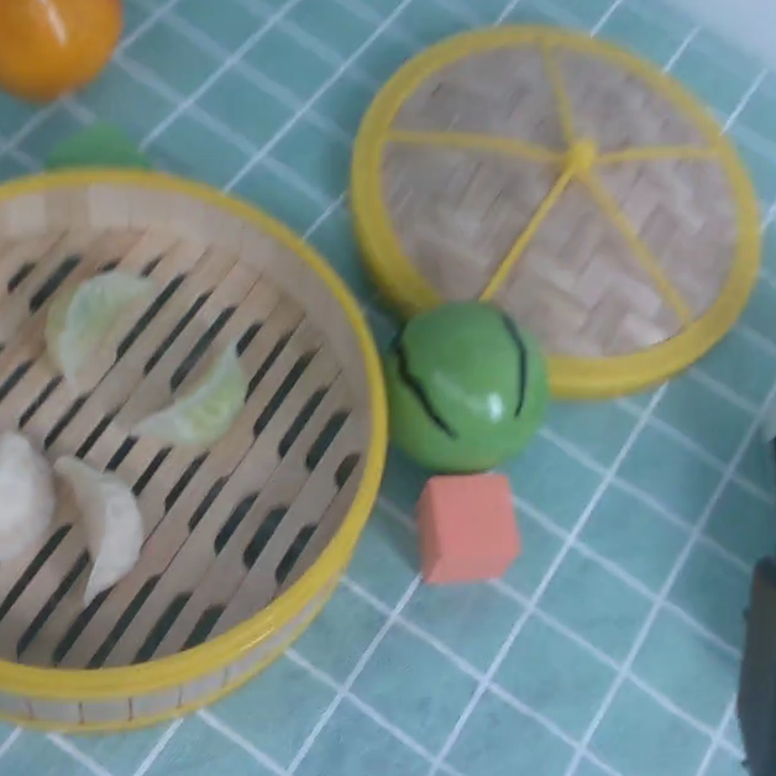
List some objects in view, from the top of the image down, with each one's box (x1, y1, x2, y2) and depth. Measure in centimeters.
1. woven bamboo steamer lid: [351, 26, 760, 398]; 53.4 cm
2. green object: [44, 124, 152, 171]; 51.0 cm
3. dumpling: [46, 271, 153, 388]; 45.4 cm
4. green object: [386, 303, 549, 473]; 45.1 cm
5. dumpling: [133, 342, 247, 449]; 44.7 cm
6. dumpling: [54, 457, 145, 605]; 42.9 cm
7. pink block: [416, 473, 521, 584]; 46.7 cm

